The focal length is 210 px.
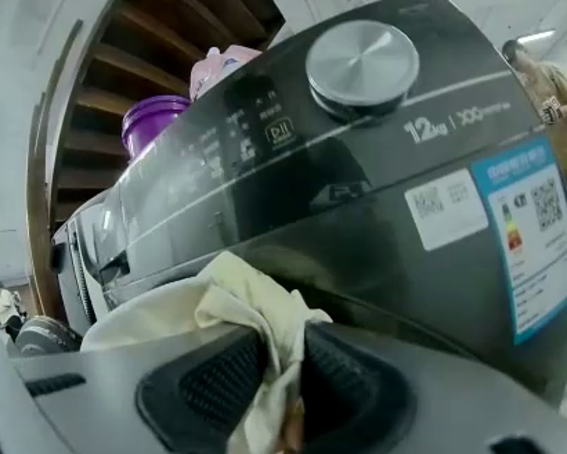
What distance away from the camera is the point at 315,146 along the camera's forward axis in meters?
0.11

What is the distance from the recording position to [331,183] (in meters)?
0.11

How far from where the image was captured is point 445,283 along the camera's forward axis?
87 millimetres

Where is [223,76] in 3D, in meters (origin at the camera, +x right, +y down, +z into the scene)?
(-0.080, -0.199, 0.233)

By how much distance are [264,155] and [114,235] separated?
24.5 centimetres

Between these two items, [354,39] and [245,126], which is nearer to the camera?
[354,39]

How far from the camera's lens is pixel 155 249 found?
0.600ft

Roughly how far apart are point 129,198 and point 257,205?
180 millimetres

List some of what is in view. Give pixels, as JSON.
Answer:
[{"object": "garment", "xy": [282, 367]}]

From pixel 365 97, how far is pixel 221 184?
0.10 meters

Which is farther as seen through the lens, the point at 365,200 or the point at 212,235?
the point at 212,235

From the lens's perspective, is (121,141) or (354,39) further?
(121,141)

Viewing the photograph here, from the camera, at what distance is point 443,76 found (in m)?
0.08

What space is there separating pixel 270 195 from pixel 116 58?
148.8cm

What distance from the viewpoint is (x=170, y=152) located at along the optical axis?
0.17 metres

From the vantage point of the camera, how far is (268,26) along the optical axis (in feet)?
4.60

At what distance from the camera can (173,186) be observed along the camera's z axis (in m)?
0.17

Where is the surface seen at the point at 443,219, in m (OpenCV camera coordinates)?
(0.078, -0.003, 0.087)
